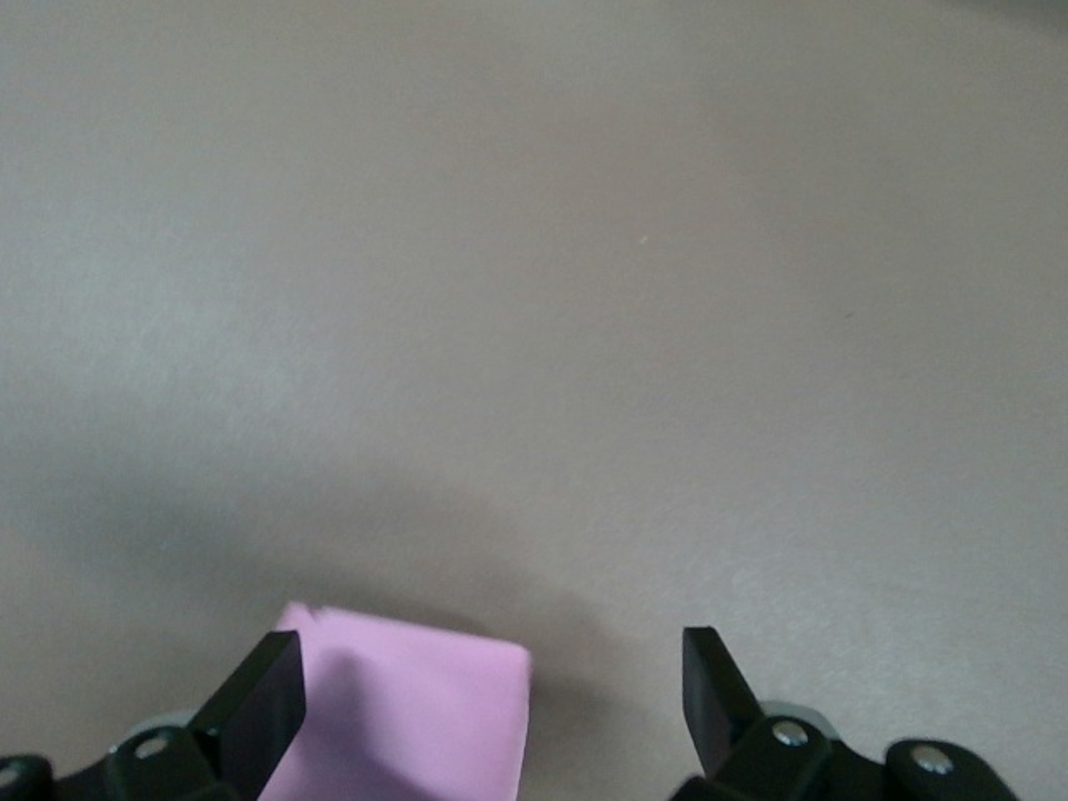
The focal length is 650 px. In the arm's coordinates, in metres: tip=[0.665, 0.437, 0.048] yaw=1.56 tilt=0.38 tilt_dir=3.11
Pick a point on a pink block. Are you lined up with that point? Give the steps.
Pink block: at (418, 708)
Going straight down, the gripper lands at: (503, 624)
Offset right in the image ≈ -0.022 m
Offset up in the image ≈ -0.019 m
Image right, in the arm's axes = (cos(yaw), sin(yaw)) = (cos(1.56), sin(1.56)) = (0.011, 1.000)
Image up, in the arm's axes = (-sin(yaw), cos(yaw)) = (-1.000, 0.011)
Move = offset right × image right + offset up × image up = -0.022 × (0.011, 1.000) + (-0.019) × (-1.000, 0.011) = (0.019, -0.022) m
Target = tip + move = (0.665, 0.437) + (0.019, -0.022) = (0.684, 0.415) m
Length of the move = √(0.019² + (-0.022)²) = 0.029 m
Lined up (within 0.02 m)? 0.029 ≥ 0.02, so no
